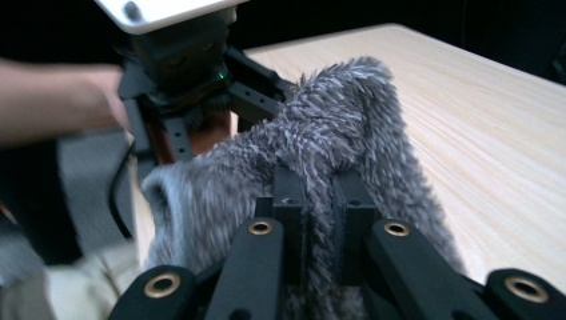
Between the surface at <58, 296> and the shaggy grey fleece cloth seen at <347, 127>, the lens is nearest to the shaggy grey fleece cloth seen at <347, 127>.
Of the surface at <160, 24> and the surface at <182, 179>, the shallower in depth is the surface at <182, 179>.
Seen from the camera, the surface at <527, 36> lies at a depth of 1.283 meters.
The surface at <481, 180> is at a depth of 0.291 meters.
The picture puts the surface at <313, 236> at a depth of 0.083 meters.
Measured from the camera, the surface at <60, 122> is 0.251 meters away.
